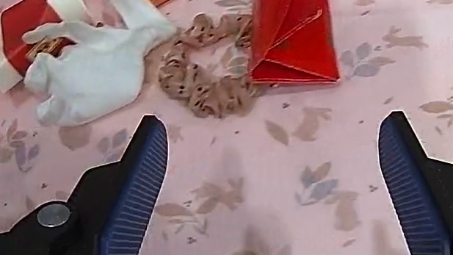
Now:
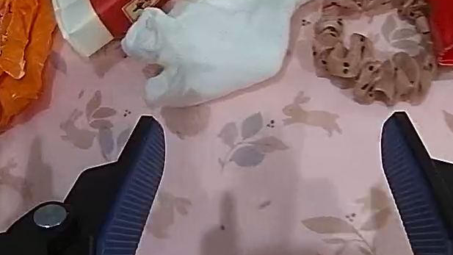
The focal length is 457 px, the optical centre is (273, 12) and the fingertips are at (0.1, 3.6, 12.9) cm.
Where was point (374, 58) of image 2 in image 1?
[204, 81]
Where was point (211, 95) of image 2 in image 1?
[91, 117]
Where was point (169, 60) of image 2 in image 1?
[57, 91]
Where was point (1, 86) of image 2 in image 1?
out of view
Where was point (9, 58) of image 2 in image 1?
out of view
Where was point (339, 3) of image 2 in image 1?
[184, 41]
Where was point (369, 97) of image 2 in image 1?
[203, 112]
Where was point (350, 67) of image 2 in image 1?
[185, 89]
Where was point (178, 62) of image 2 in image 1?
[63, 93]
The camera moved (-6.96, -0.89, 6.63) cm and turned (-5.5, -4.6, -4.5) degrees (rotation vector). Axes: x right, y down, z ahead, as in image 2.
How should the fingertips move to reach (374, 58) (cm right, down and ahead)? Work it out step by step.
In image 1: (204, 81)
Lens distortion: small
Corrected for the turn = (204, 81) rotated by (5.5, 4.6, 4.5) degrees = (238, 32)
Shift in x = 238 − 374 = -136 px
Pixels from centre = 238 − 273 = -35 px
Depth = (focal length × move right − pixels from centre × move ahead) / shift = (457 × (-6.96) − (-35) × 6.63) / (-136) = (-3180.72 − (-232.05)) / (-136) = -2948.67 / (-136) = 21.7 cm
Right of the camera = (x − centre x) × depth / focal length = (374 − 273) × 21.7 / 457 = 4.8 cm
Down from the camera = (y − centre y) × depth / focal length = (58 − 12) × 21.7 / 457 = 2.2 cm
Offset = (right, down, depth) − fingertips = (4.8, 2.2, 21.7) − (0.1, 3.6, 12.9) = (4.7, -1.4, 8.8) cm
Between the fingers? no
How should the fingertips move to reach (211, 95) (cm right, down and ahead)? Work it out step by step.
In image 1: (91, 117)
Lens distortion: too large to triangulate
Estimated depth ≈ 22.1 cm
Right of the camera = (x − centre x) × depth / focal length = (211 − 273) × 22.1 / 457 = -3.0 cm
Down from the camera = (y − centre y) × depth / focal length = (95 − 12) × 22.1 / 457 = 4.0 cm
Offset = (right, down, depth) − fingertips = (-3.0, 4.0, 22.1) − (0.1, 3.6, 12.9) = (-3.1, 0.4, 9.2) cm
Between the fingers? no
